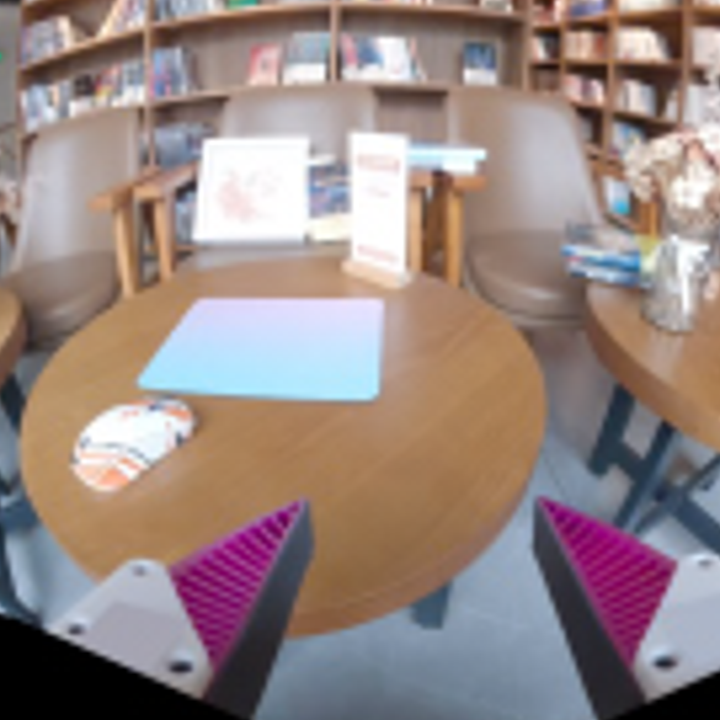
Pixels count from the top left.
In this image, the depth of the upright white card @ (253,194) is roughly 1.096 m.
The estimated depth of point (493,578) from the camera is 0.784 m.
Between the round wooden worktop @ (365,482) and the pale blue mat @ (269,349), the nearer to the camera turns out to be the round wooden worktop.
